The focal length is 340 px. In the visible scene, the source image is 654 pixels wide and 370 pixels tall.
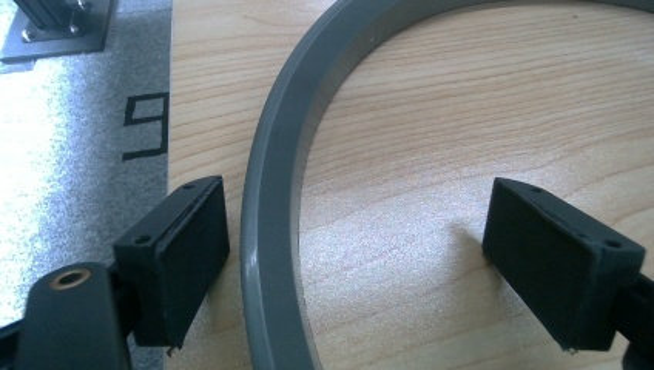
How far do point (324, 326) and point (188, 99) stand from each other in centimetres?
9.8

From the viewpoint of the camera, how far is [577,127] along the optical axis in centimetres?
12.6

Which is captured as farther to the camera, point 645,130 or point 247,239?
point 645,130

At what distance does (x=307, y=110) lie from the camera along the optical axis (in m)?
0.096

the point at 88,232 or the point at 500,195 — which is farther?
the point at 88,232

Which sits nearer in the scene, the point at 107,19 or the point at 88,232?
the point at 88,232

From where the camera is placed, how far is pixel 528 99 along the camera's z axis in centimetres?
13.2

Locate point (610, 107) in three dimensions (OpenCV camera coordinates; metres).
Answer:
(0.111, -0.031, 0.131)

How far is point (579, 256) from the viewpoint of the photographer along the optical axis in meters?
0.062

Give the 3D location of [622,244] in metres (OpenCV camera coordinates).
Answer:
(0.054, 0.011, 0.060)

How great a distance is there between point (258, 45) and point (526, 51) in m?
0.117

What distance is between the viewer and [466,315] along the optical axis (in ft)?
0.312

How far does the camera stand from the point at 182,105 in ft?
0.424

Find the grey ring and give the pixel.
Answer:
[270,232]

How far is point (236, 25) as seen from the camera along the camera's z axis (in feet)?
0.493

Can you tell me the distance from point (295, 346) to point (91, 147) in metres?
1.003

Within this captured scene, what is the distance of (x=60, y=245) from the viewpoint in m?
0.734

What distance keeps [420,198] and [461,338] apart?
0.142 ft
